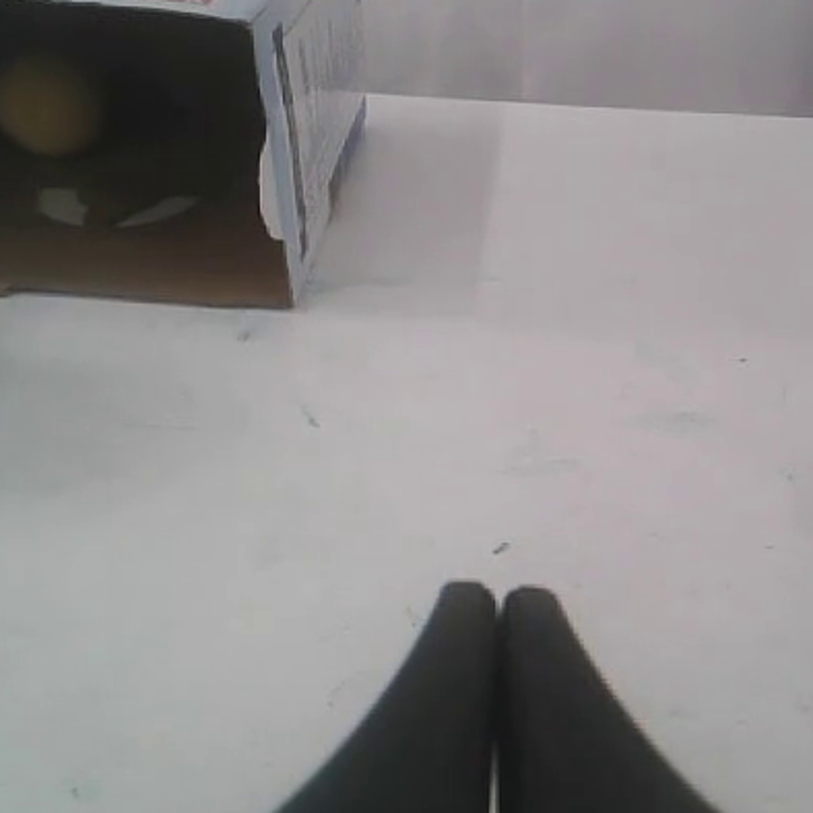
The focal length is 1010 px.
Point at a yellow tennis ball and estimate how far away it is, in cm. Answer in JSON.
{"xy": [50, 104], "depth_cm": 56.6}
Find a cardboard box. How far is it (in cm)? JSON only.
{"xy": [223, 172], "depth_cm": 57.2}
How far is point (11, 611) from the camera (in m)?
0.319
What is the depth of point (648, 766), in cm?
8.1
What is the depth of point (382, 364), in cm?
43.6
